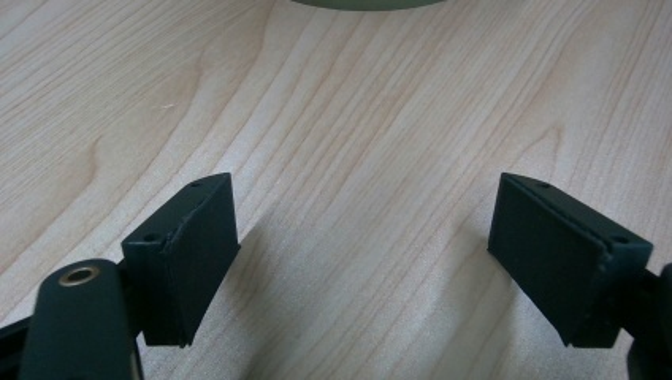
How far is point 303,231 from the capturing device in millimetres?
106

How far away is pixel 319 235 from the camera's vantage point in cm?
10.5

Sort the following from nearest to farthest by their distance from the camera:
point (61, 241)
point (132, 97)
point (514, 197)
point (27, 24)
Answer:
point (514, 197) < point (61, 241) < point (132, 97) < point (27, 24)

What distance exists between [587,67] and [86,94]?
0.198 m

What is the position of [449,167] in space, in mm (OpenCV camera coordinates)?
(38, -8, 115)

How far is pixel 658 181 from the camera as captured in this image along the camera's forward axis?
110mm

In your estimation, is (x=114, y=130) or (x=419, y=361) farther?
(x=114, y=130)

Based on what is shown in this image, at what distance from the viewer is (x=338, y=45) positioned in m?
0.142

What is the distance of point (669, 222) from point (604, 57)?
0.070 meters

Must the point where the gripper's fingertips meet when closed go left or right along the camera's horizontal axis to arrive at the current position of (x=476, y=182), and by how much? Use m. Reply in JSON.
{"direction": "right", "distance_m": 0.036}

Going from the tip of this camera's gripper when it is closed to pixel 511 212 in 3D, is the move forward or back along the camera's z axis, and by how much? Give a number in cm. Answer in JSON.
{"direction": "back", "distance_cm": 3.1}

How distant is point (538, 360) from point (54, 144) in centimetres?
17.1

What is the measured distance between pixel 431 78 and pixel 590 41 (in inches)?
2.73

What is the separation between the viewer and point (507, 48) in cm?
13.9

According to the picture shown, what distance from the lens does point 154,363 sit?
0.292 ft

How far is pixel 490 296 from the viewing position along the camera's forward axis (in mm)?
96

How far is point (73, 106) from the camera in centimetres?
13.2

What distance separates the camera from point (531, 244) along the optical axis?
0.076 meters

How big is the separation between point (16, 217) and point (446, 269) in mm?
138

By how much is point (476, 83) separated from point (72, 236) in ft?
0.492

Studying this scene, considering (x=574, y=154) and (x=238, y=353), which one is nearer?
(x=238, y=353)

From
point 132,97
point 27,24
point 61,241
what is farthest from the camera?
point 27,24

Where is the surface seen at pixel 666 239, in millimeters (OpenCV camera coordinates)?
(98, 15, 102)

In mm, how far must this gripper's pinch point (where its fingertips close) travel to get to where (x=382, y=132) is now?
30

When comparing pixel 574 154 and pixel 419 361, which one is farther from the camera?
pixel 574 154

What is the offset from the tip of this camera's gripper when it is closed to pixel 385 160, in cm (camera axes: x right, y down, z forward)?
(0.7, -1.7, 0.3)

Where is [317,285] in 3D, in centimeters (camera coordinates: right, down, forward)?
(-0.5, 2.7, 9.9)
